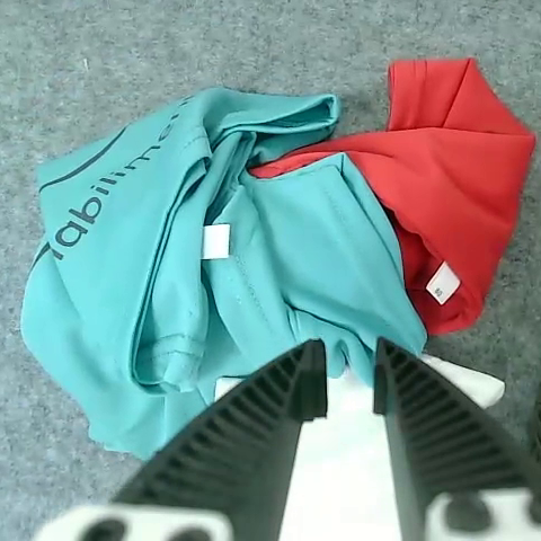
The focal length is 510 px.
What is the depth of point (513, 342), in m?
0.252
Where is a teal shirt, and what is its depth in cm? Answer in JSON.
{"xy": [223, 259], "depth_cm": 18.0}
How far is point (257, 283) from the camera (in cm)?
18.2
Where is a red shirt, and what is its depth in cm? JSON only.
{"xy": [464, 158], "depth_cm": 19.6}
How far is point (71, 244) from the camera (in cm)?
19.7
